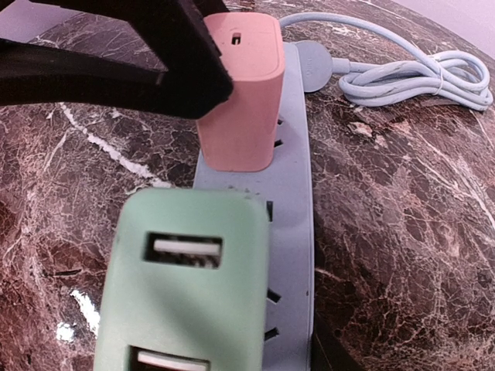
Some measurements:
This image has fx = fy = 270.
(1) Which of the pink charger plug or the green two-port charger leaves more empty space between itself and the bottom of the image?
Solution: the pink charger plug
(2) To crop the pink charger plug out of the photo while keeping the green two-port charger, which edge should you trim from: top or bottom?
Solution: top
